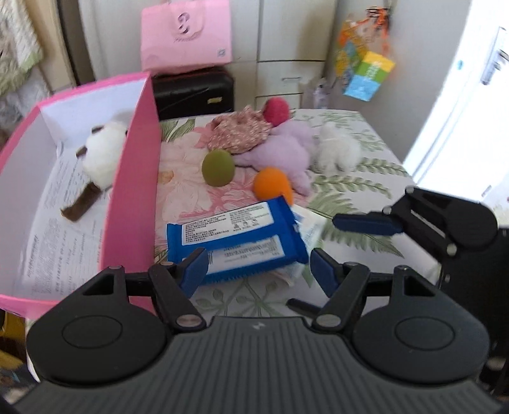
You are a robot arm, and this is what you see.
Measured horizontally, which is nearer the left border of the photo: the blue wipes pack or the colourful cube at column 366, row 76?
the blue wipes pack
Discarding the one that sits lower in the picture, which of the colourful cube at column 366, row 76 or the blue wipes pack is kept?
the colourful cube
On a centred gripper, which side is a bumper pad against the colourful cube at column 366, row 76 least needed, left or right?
left
